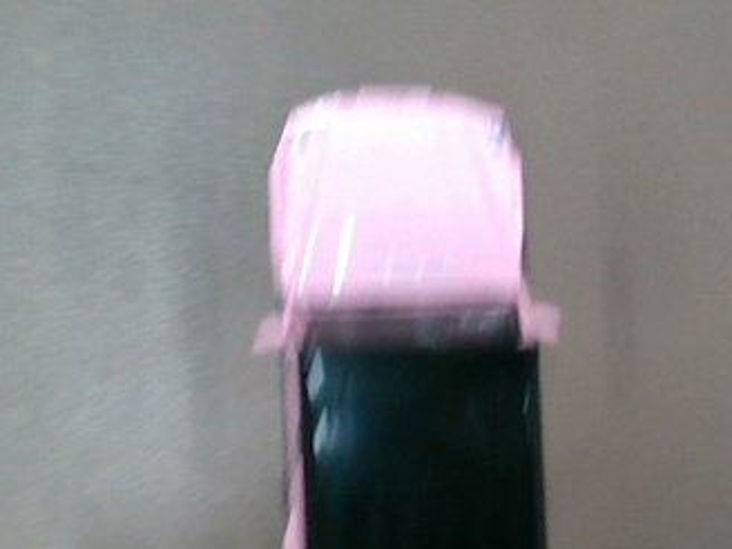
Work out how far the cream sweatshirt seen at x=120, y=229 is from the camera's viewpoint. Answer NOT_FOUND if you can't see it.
NOT_FOUND
